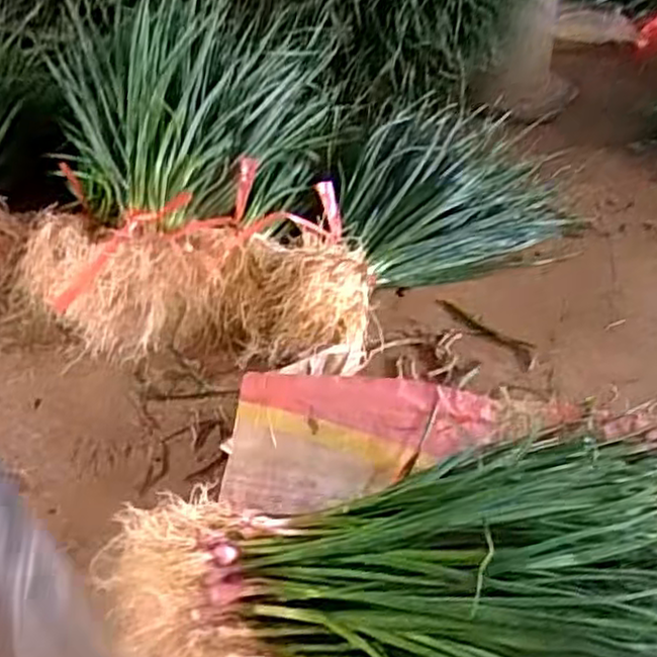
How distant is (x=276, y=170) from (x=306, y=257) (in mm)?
250

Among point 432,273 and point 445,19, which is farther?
point 445,19

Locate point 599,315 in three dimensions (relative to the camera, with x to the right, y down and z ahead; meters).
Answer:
(0.418, -0.019, 1.148)

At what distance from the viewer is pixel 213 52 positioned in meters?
1.132

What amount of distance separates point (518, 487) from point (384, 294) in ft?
1.679

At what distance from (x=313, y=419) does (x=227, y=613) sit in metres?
0.271

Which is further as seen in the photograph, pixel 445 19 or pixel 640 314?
pixel 445 19

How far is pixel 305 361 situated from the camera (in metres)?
0.925

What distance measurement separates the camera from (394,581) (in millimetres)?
612

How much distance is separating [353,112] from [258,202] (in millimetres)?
421

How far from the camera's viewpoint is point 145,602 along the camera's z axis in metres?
0.619

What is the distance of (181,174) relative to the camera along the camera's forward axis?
1036 millimetres

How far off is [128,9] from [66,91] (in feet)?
0.838

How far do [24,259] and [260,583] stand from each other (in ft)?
1.978

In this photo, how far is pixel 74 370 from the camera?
949mm

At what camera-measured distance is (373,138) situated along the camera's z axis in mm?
1240

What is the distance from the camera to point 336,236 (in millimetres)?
1039

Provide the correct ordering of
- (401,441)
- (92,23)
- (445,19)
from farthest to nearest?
(445,19) > (92,23) > (401,441)

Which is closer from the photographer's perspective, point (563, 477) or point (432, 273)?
point (563, 477)

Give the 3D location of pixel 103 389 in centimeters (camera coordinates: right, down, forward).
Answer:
(-27.8, 7.6, 92.5)

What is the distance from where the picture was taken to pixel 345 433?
842 mm

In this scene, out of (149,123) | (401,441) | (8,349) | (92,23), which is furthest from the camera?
(92,23)

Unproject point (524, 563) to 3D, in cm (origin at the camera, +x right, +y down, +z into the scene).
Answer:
(16.8, 20.2, 63.9)
